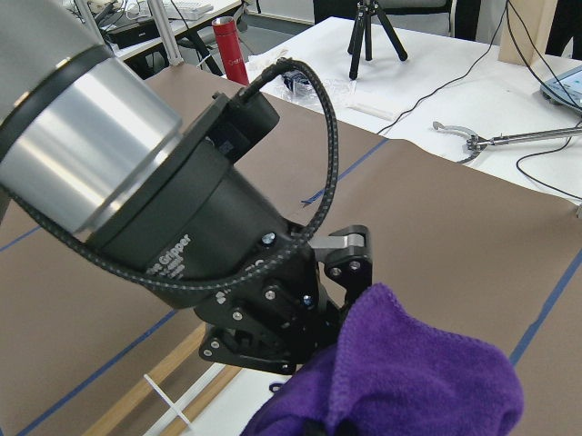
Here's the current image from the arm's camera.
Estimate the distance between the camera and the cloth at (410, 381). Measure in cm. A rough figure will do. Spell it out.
seventeen centimetres
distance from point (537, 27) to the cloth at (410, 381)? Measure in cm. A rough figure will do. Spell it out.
one hundred twenty-six centimetres
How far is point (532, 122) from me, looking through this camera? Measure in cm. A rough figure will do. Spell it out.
ninety-nine centimetres
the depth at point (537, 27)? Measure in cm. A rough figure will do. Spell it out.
one hundred eleven centimetres
